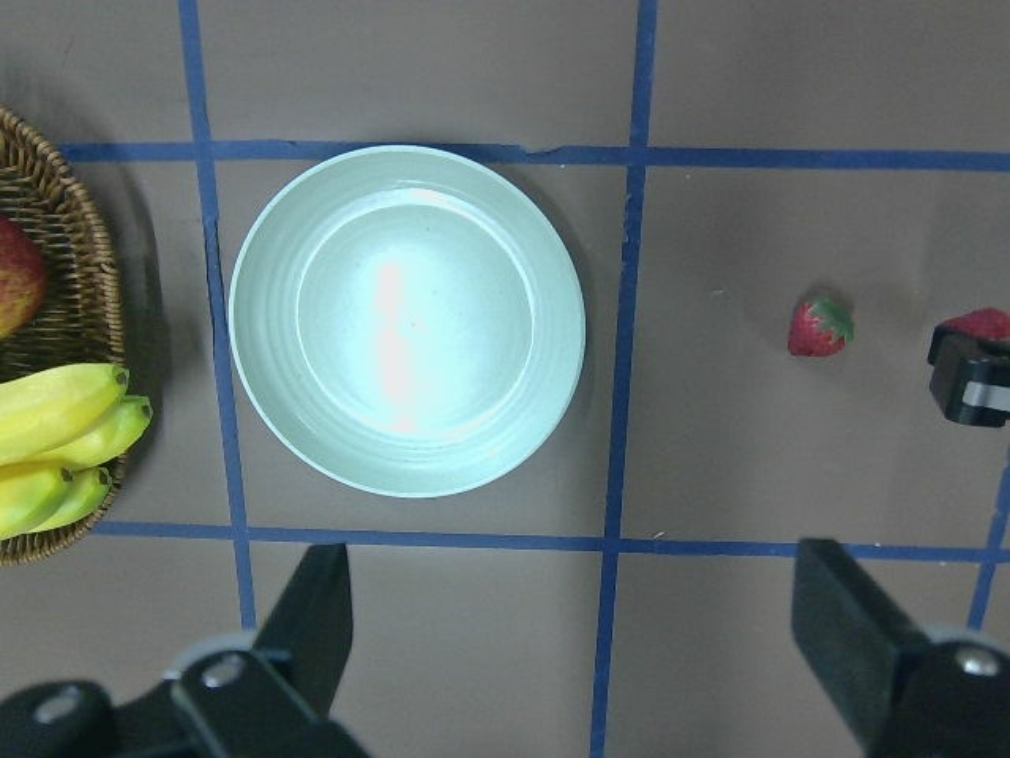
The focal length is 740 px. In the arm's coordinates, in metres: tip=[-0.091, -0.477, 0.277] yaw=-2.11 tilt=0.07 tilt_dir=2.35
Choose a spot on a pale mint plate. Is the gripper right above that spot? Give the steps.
Pale mint plate: pixel (407, 315)
Where the gripper would land: (556, 317)
Gap right in the image ≈ -0.085 m
Gap up in the image ≈ 0.002 m
Image right, in the arm's axes = (cos(yaw), sin(yaw)) = (cos(-2.11), sin(-2.11)) = (-0.513, -0.858)
Image up, in the arm's axes = (-sin(yaw), cos(yaw)) = (0.858, -0.513)
Move = gap right × image right + gap up × image up = -0.085 × (-0.513, -0.858) + 0.002 × (0.858, -0.513) = (0.045, 0.072) m
Goal = tip + move = (-0.091, -0.477) + (0.045, 0.072) = (-0.046, -0.405) m
Distance to move = √(0.045² + 0.072²) = 0.085 m
Lined up (within 0.02 m)? 0.085 ≥ 0.02, so no
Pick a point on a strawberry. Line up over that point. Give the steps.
Strawberry: pixel (822, 327)
Where the gripper would land: (556, 317)
Gap right in the image ≈ 0.142 m
Gap up in the image ≈ -0.005 m
Image right, in the arm's axes = (cos(yaw), sin(yaw)) = (cos(-2.11), sin(-2.11)) = (-0.513, -0.858)
Image up, in the arm's axes = (-sin(yaw), cos(yaw)) = (0.858, -0.513)
Move = gap right × image right + gap up × image up = 0.142 × (-0.513, -0.858) + (-0.005) × (0.858, -0.513) = (-0.077, -0.119) m
Goal = tip + move = (-0.091, -0.477) + (-0.077, -0.119) = (-0.168, -0.596) m
Distance to move = √((-0.077)² + (-0.119)²) = 0.142 m
Lined up to begin with (within 0.02 m)? 0.142 ≥ 0.02, so no
